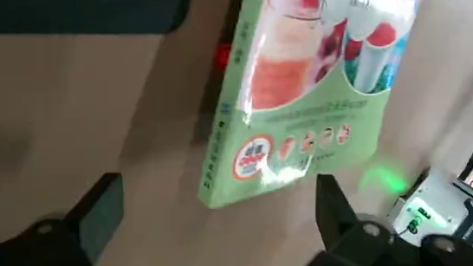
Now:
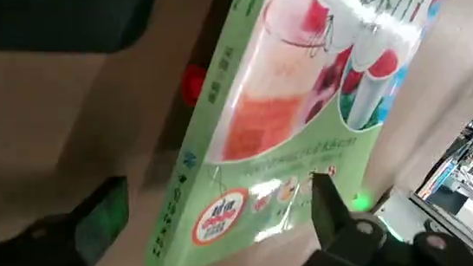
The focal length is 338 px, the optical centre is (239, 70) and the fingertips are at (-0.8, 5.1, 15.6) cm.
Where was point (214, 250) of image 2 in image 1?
[251, 186]
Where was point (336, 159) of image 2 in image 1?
[349, 119]
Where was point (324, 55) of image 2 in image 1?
[322, 26]
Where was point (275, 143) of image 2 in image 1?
[291, 99]
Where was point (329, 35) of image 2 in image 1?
[324, 10]
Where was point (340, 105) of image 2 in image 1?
[345, 70]
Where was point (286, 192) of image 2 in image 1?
[306, 145]
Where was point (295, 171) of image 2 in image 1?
[312, 126]
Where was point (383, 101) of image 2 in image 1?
[387, 68]
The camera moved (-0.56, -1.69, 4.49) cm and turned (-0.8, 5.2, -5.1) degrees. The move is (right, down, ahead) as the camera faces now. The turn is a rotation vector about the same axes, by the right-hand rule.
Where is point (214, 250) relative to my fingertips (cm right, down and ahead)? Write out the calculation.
Match in image 1: (251, 186)
Lens distortion: small
Without the rotation = (251, 186) rotated by (0.8, -5.2, 5.1) degrees = (210, 180)
Shift in y = 180 - 250 = -70 px
Pixels from centre = 180 - 70 = 110 px
Depth = (focal length · move down - pixels from centre · move ahead) / shift = (338 · (-1.69) - 110 · 4.49) / (-70) = (-571.22 - 493.9) / (-70) = -1065.12 / (-70) = 15.2 cm
Right of the camera = (x - centre x) · depth / focal length = (214 - 239) · 15.2 / 338 = -1.1 cm
Down from the camera = (y - centre y) · depth / focal length = (250 - 70) · 15.2 / 338 = 8.1 cm
Offset = (right, down, depth) - fingertips = (-1.1, 8.1, 15.2) - (-0.8, 5.1, 15.6) = (-0.3, 3.0, -0.4) cm
Between the fingers? no
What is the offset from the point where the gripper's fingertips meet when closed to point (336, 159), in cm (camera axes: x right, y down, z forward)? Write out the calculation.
Match in image 1: (349, 119)
Lens distortion: small
Without the rotation = (349, 119) rotated by (0.8, -5.2, 5.1) degrees = (311, 121)
Shift in y = 121 - 159 = -38 px
Pixels from centre = 121 - 70 = 51 px
Depth = (focal length · move down - pixels from centre · move ahead) / shift = (338 · (-1.69) - 51 · 4.49) / (-38) = (-571.22 - 228.99) / (-38) = -800.21 / (-38) = 21.1 cm
Right of the camera = (x - centre x) · depth / focal length = (336 - 239) · 21.1 / 338 = 6.1 cm
Down from the camera = (y - centre y) · depth / focal length = (159 - 70) · 21.1 / 338 = 5.6 cm
Offset = (right, down, depth) - fingertips = (6.1, 5.6, 21.1) - (-0.8, 5.1, 15.6) = (6.9, 0.5, 5.5) cm
Between the fingers? no
